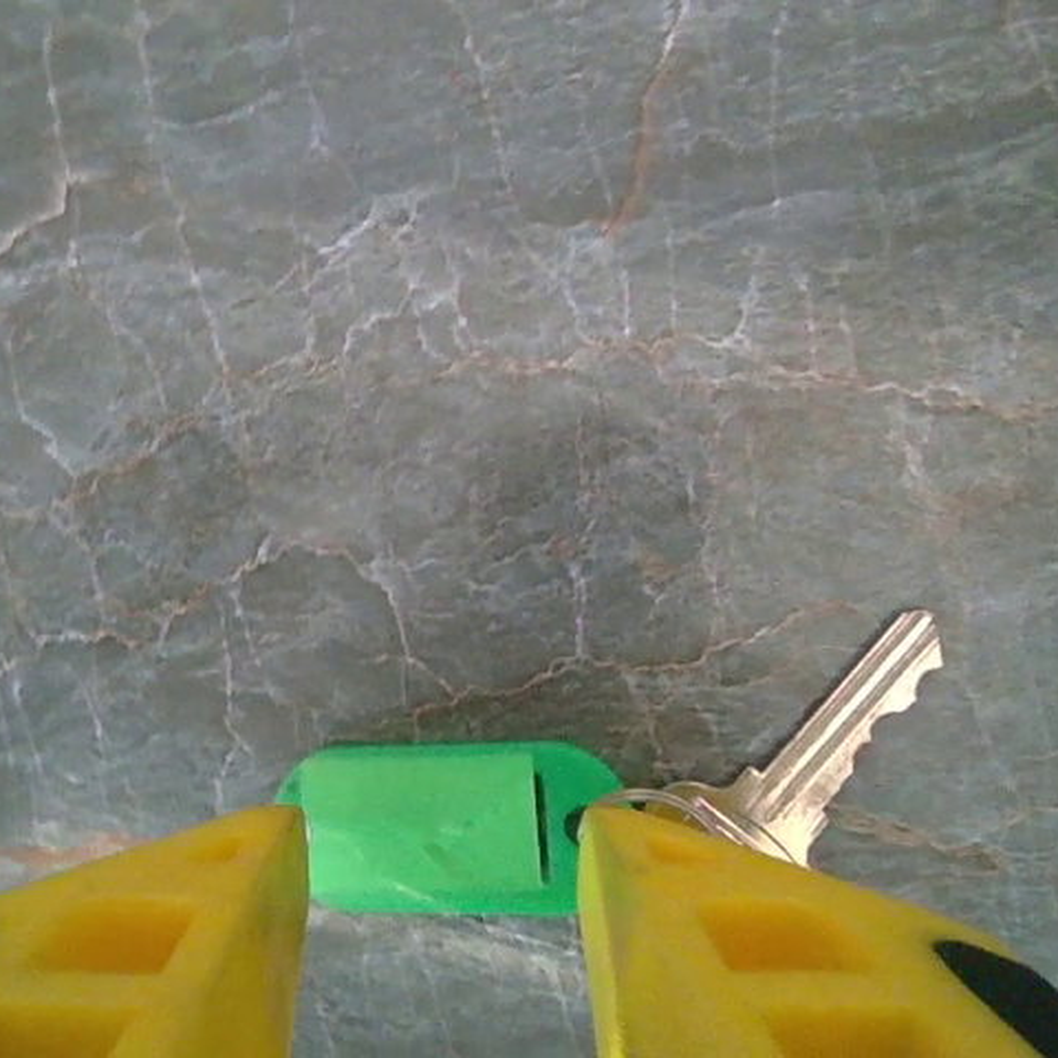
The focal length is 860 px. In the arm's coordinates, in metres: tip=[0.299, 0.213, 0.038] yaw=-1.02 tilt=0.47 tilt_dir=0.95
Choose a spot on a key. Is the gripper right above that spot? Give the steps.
Key: at (430, 829)
Going straight down, the gripper lands at: (469, 800)
Offset right in the image ~ -0.005 m
Offset up in the image ~ -0.004 m
Image right, in the arm's axes = (cos(yaw), sin(yaw)) = (cos(-1.02), sin(-1.02)) = (0.523, -0.852)
Image up, in the arm's axes = (-sin(yaw), cos(yaw)) = (0.852, 0.523)
Move = offset right * image right + offset up * image up = -0.005 * (0.523, -0.852) + (-0.004) * (0.852, 0.523) = (-0.006, 0.002) m
New position = tip + move = (0.299, 0.213) + (-0.006, 0.002) = (0.293, 0.215) m
Distance to move = sqrt((-0.006)**2 + 0.002**2) = 0.006 m
Lined up (within 0.02 m)? 0.006 < 0.02, so yes
